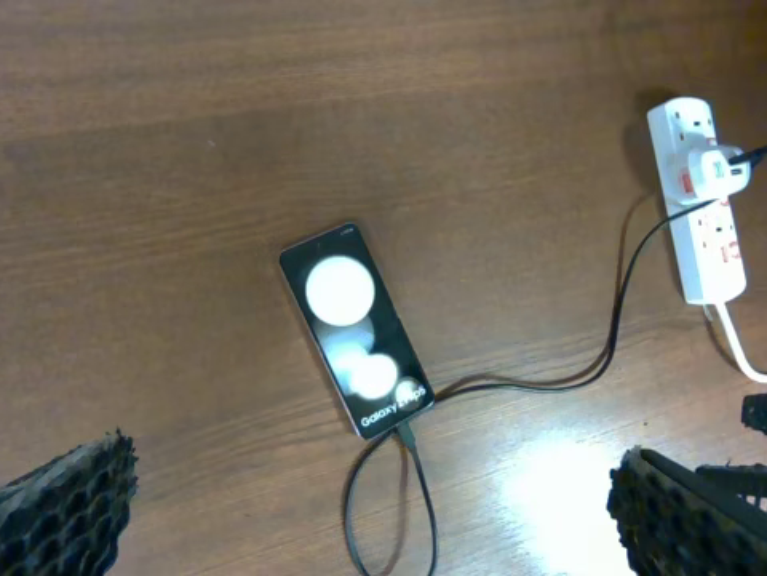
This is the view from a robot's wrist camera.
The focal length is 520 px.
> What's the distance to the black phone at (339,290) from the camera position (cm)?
Approximately 41.5 centimeters
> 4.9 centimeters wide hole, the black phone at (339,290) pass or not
No
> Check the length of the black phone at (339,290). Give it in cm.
Approximately 16.4 centimeters
